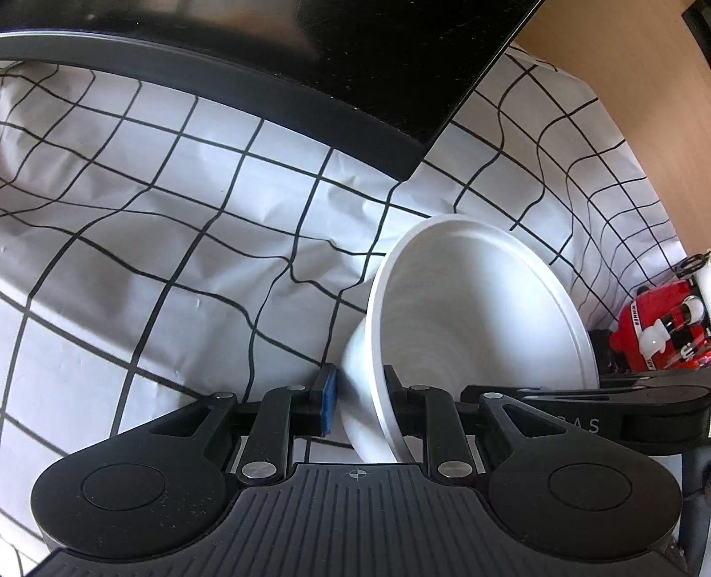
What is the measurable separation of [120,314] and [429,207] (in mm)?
184

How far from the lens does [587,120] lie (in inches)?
7.50

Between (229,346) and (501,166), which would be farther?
(501,166)

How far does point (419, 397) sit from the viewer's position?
0.099 meters

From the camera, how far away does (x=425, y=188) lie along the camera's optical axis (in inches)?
8.21

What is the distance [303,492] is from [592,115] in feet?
0.958

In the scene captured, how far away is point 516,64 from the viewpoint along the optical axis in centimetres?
17.1

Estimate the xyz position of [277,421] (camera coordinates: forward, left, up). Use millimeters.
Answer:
(80, 20, -33)

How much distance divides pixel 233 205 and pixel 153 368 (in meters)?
0.104

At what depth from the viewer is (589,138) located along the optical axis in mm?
205

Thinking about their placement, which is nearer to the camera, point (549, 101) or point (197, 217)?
point (197, 217)

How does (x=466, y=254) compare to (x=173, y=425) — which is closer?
(x=173, y=425)

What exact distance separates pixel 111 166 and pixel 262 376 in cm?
15.4

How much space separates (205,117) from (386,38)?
0.138m

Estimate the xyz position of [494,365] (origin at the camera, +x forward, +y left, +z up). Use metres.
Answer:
(0.181, -0.080, -0.043)

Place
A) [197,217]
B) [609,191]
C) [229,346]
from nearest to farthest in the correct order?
[229,346] < [197,217] < [609,191]

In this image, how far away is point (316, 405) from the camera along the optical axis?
0.100m

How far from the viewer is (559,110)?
0.194 m

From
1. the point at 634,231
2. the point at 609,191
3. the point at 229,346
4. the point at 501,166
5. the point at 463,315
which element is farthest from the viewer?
the point at 634,231

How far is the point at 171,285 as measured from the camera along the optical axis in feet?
0.359

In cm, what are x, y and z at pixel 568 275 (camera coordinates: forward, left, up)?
(25.6, -18.9, 1.5)

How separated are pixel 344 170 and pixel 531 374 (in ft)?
0.543

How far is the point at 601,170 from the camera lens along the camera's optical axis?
0.760 ft
